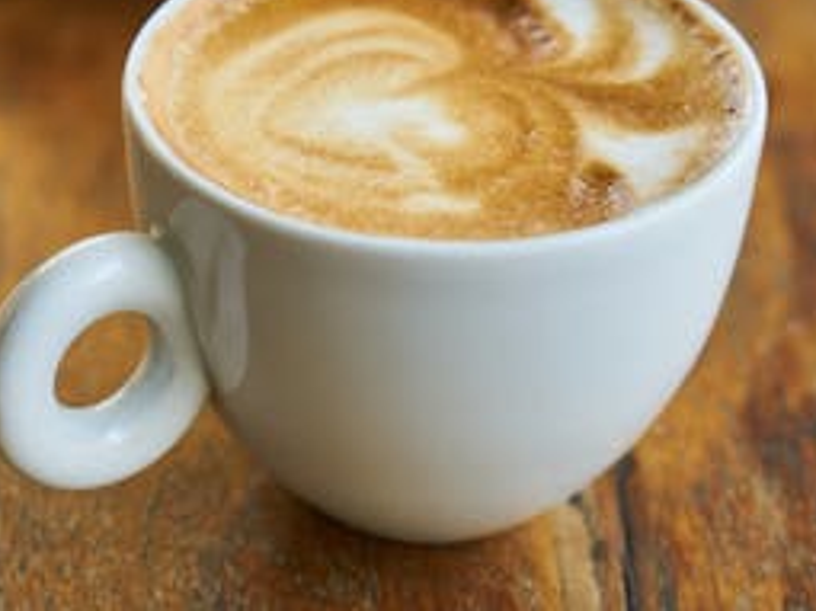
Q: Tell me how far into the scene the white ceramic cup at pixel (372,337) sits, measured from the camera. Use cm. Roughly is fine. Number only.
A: 41
